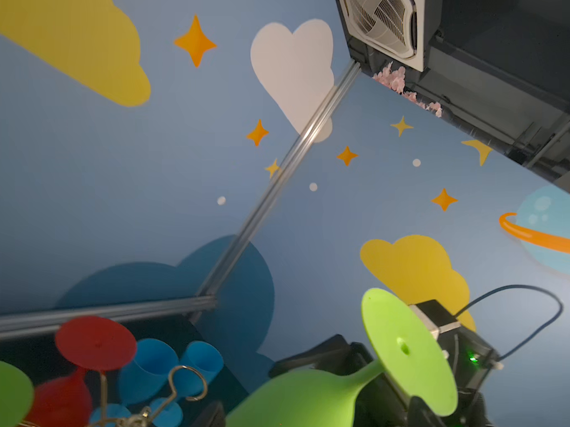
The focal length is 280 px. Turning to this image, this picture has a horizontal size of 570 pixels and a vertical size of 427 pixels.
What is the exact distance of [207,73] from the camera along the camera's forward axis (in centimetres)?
57.2

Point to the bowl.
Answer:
[294,414]

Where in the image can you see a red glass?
[95, 344]

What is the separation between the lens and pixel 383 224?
77.4 cm

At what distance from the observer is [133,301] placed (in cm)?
77.4

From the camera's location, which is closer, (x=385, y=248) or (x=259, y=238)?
(x=385, y=248)

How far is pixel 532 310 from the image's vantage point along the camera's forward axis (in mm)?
595

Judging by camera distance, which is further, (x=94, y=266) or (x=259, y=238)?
(x=259, y=238)

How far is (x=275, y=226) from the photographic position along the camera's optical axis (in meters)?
0.914

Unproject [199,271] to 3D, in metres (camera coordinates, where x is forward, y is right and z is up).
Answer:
(0.909, -0.267, -0.178)

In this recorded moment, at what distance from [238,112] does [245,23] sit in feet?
0.519

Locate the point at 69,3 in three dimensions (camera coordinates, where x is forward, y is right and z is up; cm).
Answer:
(40.5, -25.4, 23.3)

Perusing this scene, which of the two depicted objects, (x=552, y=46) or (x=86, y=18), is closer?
(x=86, y=18)

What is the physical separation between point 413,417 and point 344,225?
2.494 ft

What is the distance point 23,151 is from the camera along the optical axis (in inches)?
17.61

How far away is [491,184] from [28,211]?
94.9 cm

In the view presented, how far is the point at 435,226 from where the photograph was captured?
2.351 ft

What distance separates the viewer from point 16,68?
1.321 feet

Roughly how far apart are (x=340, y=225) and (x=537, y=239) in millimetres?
493
